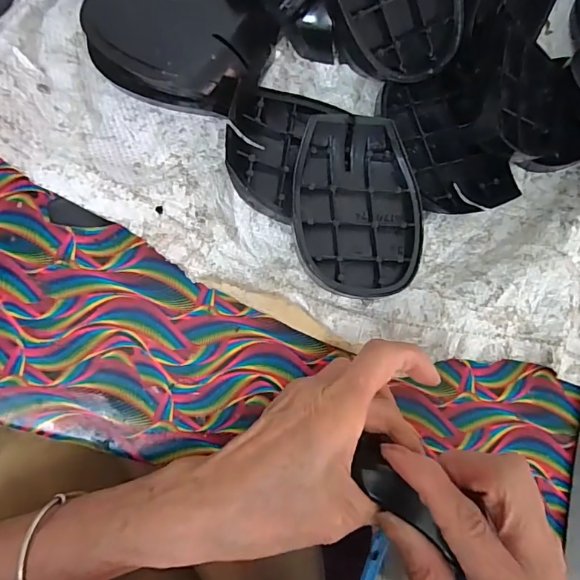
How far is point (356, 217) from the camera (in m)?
0.297
